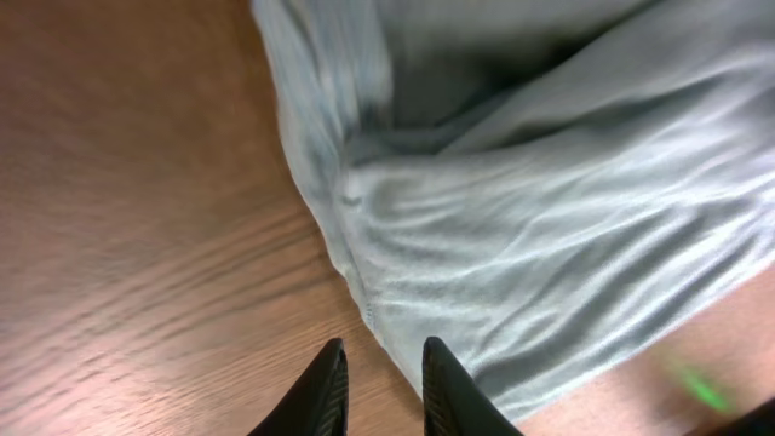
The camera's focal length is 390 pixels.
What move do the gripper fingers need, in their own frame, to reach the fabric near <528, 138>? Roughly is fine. Right by 0.04 m; up by 0.04 m; forward by 0.04 m
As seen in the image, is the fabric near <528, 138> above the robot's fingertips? Yes
